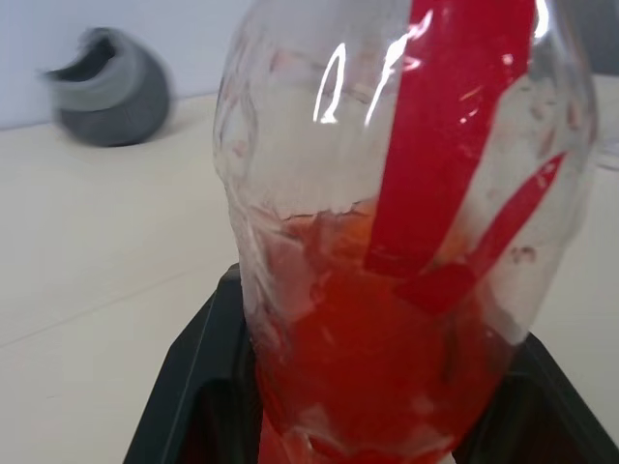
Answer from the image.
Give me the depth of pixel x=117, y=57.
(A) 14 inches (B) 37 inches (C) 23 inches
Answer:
A
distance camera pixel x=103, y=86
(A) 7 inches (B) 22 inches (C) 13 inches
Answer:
C
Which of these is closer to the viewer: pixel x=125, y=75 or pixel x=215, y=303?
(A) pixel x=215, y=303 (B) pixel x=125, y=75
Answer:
A
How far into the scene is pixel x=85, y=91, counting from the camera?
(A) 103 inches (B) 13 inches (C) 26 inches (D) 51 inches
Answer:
B
